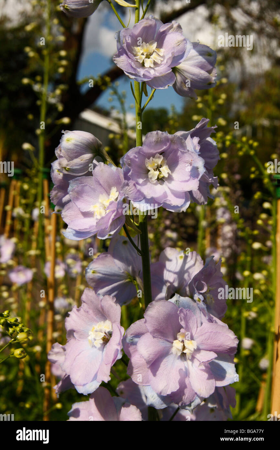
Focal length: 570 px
> How far is the white flower center @ [104, 203] located from the wooden garden stake @ [50, 316] (mm)? Return JSON.
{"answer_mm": 348}
> Is the wooden garden stake @ [50, 316] at a shallower depth than the white flower center @ [104, 203]? Return JSON.
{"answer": false}
> Less than 200 millimeters from the camera: is that where the green flower stem @ [143, 218] is? Return JSON.
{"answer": false}
> Estimate how far from the lens the spot at [76, 360] is. [mm] Return JSON.
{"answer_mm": 352}
> Let me know the depth of the spot at [115, 310]. [mm] Return JSON.
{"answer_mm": 345}
